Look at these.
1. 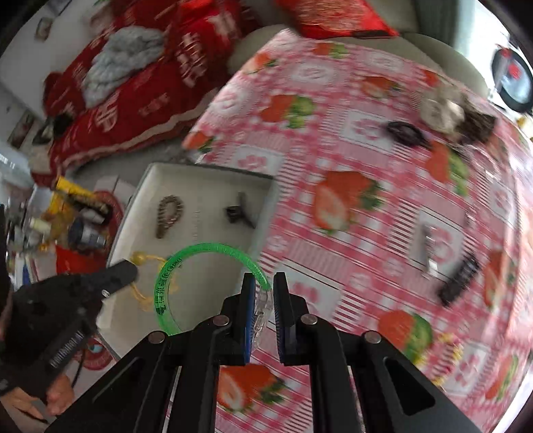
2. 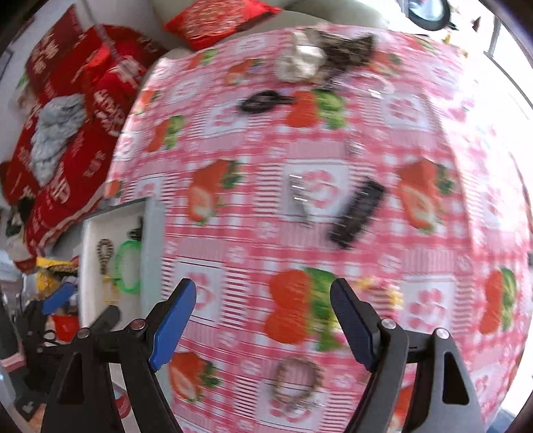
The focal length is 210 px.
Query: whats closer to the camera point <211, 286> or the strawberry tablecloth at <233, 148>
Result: point <211, 286>
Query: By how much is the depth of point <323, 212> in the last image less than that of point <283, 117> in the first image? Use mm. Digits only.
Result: 87
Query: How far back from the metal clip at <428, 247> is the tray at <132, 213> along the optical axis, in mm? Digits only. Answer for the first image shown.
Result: 90
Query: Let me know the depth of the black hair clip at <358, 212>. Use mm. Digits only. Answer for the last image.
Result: 189
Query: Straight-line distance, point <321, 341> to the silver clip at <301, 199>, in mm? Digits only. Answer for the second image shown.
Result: 145
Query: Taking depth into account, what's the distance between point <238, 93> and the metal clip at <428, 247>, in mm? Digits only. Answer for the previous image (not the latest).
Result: 391
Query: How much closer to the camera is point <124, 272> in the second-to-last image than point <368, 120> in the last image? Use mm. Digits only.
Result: 79
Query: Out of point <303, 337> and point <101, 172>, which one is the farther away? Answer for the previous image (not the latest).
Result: point <101, 172>
